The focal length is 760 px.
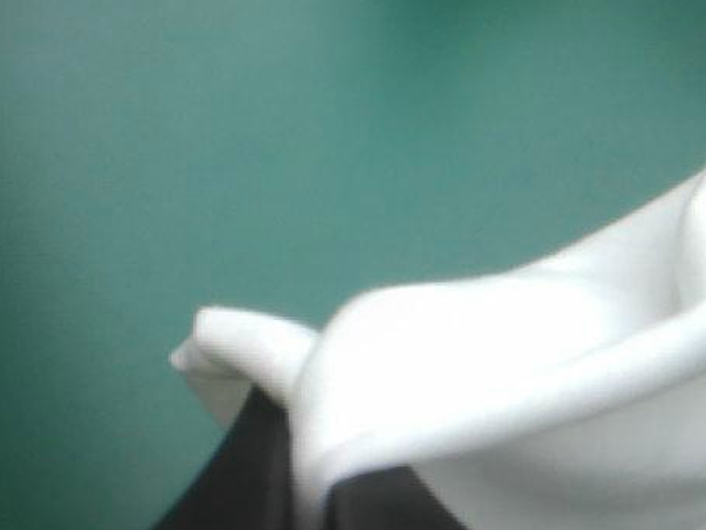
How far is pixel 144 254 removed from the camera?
0.502 m

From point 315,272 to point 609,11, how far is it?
0.379 m

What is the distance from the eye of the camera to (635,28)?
0.681m

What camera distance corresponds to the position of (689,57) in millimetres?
673

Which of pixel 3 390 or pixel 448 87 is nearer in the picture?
pixel 3 390

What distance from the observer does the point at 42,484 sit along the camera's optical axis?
0.424 metres

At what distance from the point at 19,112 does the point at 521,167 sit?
14.76 inches

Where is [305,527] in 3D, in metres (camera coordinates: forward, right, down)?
(0.091, -0.006, 0.030)

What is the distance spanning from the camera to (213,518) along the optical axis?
78 mm

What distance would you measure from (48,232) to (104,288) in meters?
0.057

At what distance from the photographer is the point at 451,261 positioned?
0.539 metres

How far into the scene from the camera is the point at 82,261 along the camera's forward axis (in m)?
0.492

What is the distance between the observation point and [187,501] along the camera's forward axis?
0.082 meters

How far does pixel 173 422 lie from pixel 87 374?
61 millimetres

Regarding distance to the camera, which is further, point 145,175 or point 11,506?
point 145,175

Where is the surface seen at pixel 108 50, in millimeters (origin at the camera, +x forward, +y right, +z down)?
(579, -190, -167)

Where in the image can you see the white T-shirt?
(560,405)

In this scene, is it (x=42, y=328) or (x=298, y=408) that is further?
(x=42, y=328)
